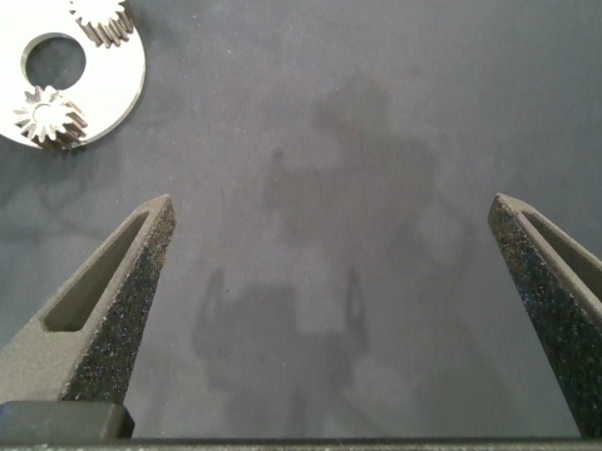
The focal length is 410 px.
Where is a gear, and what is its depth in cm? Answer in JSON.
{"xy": [50, 120], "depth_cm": 30.0}
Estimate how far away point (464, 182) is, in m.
0.340
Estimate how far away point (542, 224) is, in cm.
10.6
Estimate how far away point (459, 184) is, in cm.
33.9
